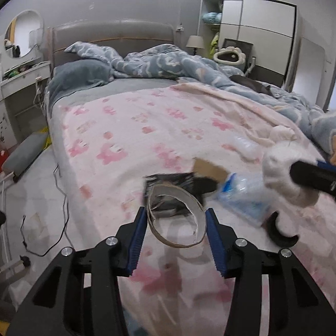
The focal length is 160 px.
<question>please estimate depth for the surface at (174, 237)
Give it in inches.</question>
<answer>about 6 inches</answer>
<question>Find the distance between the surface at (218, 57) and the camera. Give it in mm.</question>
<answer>about 1555 millimetres</answer>
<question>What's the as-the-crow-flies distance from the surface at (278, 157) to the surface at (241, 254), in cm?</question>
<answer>about 8 centimetres</answer>
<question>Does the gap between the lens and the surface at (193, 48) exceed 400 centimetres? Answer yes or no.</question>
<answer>no</answer>
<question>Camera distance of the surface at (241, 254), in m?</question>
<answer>about 0.07 metres</answer>
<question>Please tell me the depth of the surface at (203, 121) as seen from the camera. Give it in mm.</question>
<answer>about 379 millimetres</answer>
